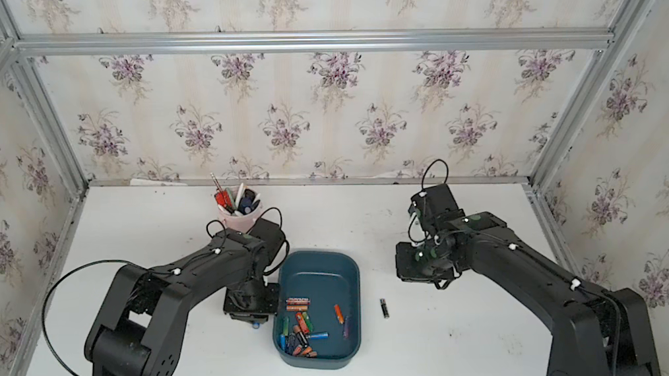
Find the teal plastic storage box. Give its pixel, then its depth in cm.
(334, 309), 98.7 cm
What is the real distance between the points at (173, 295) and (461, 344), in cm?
64.5
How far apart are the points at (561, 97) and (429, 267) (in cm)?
59.9
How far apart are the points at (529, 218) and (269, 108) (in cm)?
68.5
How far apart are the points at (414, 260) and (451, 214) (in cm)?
11.8
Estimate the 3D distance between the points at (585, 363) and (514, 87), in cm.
78.4
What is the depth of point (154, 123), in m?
1.135
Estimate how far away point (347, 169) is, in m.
1.252
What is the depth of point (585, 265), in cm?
110.7
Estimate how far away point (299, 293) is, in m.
1.019
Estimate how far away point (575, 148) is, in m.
1.144
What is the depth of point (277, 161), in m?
1.227
